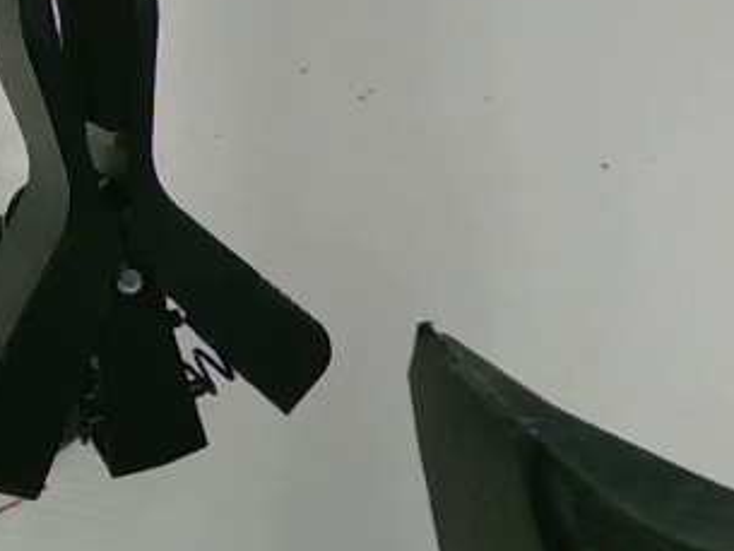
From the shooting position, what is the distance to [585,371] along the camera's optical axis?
1.687 ft

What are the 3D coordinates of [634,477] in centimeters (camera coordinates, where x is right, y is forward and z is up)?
(2.5, 9.4, -1.9)

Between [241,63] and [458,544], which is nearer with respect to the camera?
[458,544]

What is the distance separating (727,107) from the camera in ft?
1.902

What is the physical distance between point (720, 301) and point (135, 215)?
0.484 m

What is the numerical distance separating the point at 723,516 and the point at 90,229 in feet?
0.278

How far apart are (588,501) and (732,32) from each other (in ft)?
1.850

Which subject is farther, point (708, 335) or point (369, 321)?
point (708, 335)

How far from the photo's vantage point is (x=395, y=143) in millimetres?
486

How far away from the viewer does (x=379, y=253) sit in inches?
18.66

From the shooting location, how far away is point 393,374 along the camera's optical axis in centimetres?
46.9

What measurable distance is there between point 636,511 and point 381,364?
384 millimetres

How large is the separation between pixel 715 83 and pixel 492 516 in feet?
1.709

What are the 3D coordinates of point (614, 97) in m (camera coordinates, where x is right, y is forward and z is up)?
(0.135, 0.547, 0.100)

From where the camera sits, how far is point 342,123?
1.559 feet

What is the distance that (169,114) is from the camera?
0.438m

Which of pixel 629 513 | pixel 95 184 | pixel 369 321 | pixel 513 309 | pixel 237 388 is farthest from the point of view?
pixel 513 309

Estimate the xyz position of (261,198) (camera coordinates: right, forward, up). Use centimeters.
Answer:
(-5.2, 45.2, 3.7)

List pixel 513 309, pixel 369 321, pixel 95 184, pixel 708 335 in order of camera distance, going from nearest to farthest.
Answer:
pixel 95 184 < pixel 369 321 < pixel 513 309 < pixel 708 335

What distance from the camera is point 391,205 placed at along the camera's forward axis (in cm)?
48.0

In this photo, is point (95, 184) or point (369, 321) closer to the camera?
point (95, 184)

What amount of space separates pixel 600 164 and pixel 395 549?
23.4 cm

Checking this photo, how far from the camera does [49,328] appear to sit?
0.425ft
